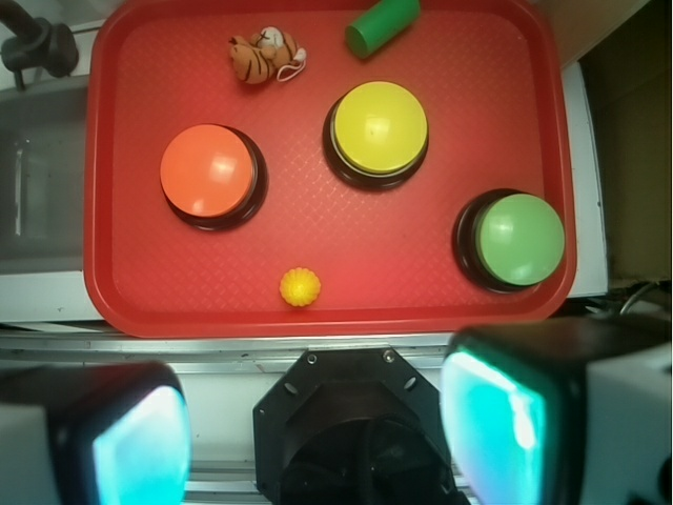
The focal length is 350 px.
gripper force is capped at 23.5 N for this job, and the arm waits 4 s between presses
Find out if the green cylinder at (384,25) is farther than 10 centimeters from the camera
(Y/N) Y
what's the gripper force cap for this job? the gripper force is capped at 23.5 N.
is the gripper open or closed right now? it's open
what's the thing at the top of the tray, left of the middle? a small striped tiger toy
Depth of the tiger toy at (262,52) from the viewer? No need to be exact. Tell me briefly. The depth of the tiger toy at (262,52) is 26 centimeters.
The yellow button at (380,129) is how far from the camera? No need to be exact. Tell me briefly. From the viewpoint of this photo, the yellow button at (380,129) is 25 centimeters away.
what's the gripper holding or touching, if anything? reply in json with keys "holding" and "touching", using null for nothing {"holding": null, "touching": null}
